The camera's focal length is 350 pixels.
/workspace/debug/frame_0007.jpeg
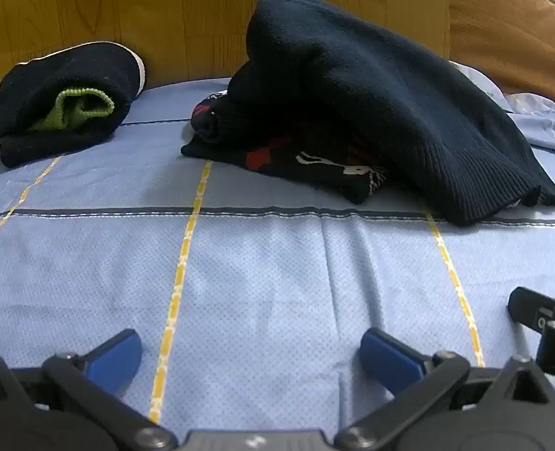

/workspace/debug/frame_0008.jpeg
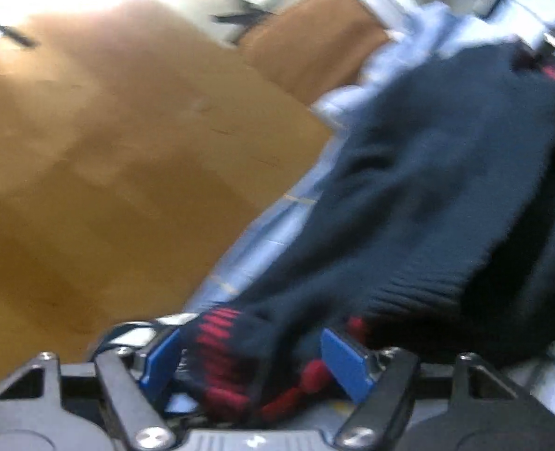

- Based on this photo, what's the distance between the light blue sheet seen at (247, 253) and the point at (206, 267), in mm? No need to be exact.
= 87
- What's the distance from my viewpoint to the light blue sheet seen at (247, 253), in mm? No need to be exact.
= 508
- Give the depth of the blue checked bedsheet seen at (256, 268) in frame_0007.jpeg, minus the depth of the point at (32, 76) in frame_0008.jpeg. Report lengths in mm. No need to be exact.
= -252
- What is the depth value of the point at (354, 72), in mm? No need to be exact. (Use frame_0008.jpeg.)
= 633
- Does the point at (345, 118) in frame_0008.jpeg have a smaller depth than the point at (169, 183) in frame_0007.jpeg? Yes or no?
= No.
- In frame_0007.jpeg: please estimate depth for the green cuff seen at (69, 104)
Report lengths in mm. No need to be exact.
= 285
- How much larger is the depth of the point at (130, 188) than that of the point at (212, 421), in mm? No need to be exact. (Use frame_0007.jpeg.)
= 122
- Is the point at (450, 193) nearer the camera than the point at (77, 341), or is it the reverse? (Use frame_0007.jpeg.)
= point at (77, 341)
